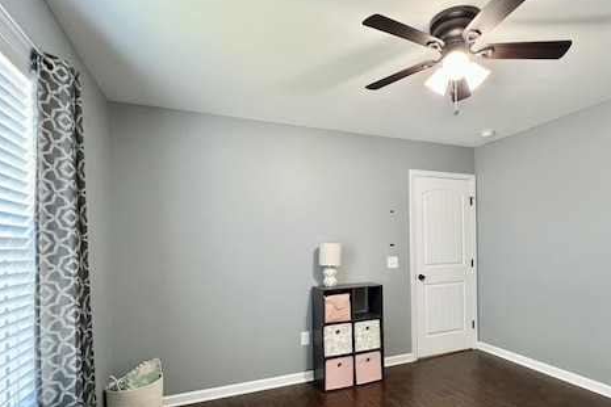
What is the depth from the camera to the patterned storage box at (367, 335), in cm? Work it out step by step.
Edge pixels: (367, 320), (367, 351)
Actual size parallel to the image plane ≈ 30.3 cm
Size in the image = 351 − 320 = 31 px
Focal length ≈ 350 px
Depth = focal length × actual size ÷ size in the image = 350 × 30.3 ÷ 31 = 342.1 cm
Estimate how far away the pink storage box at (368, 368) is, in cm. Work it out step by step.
Edge pixels: (368, 351), (368, 383)
Actual size parallel to the image plane ≈ 30.5 cm
Size in the image = 383 − 351 = 32 px
Depth = focal length × actual size ÷ size in the image = 350 × 30.5 ÷ 32 = 333.6 cm
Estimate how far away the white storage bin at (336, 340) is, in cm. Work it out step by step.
Edge pixels: (338, 324), (338, 356)
Actual size parallel to the image plane ≈ 29.9 cm
Size in the image = 356 − 324 = 32 px
Depth = focal length × actual size ÷ size in the image = 350 × 29.9 ÷ 32 = 327.0 cm
